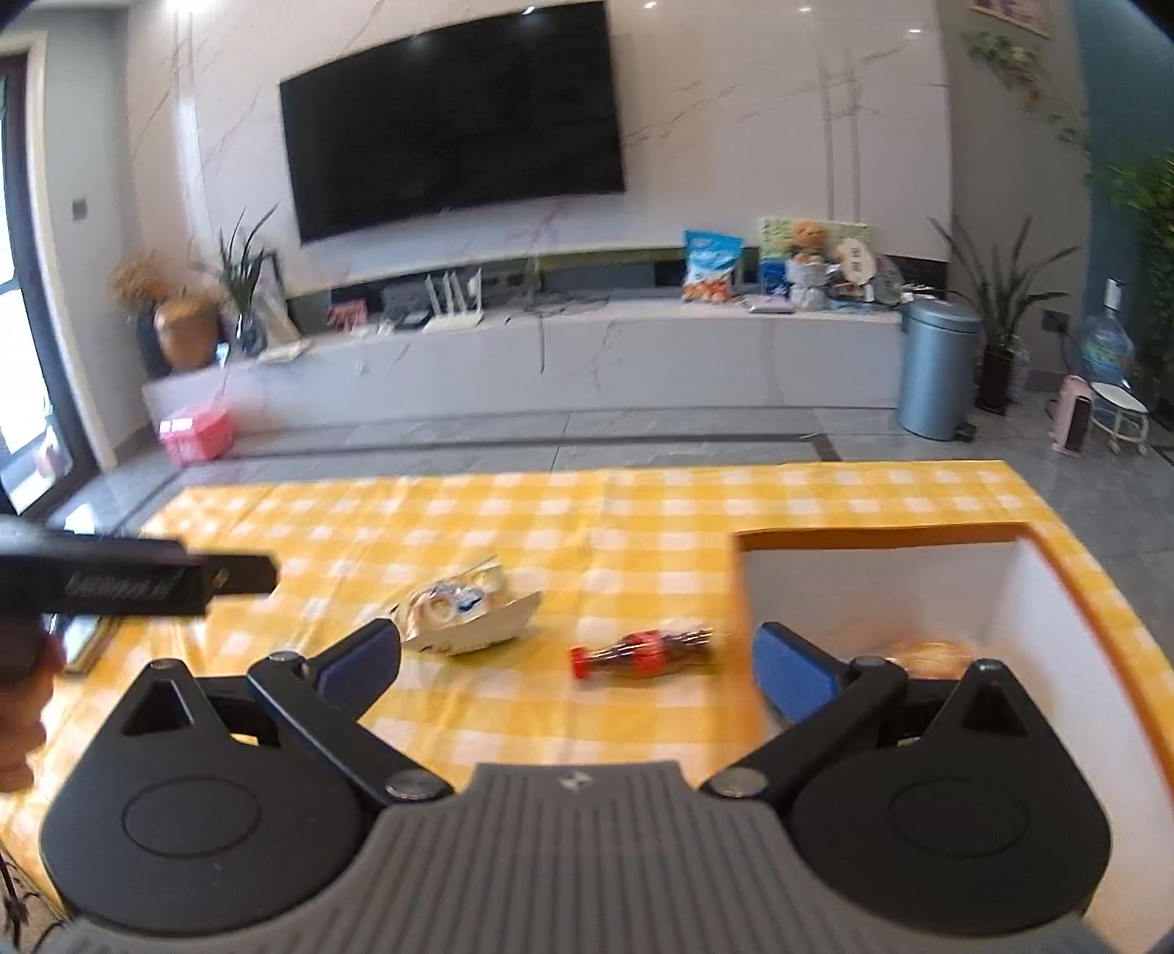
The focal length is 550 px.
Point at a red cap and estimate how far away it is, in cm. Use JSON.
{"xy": [580, 660], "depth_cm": 34.5}
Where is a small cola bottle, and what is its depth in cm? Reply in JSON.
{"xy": [646, 654], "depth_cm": 33.8}
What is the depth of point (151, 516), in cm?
149.0
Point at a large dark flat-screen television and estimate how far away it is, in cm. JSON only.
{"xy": [495, 107], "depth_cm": 139.5}
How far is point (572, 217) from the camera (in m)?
1.652
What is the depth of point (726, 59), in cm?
129.2
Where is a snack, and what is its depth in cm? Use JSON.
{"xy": [711, 253], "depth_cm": 162.1}
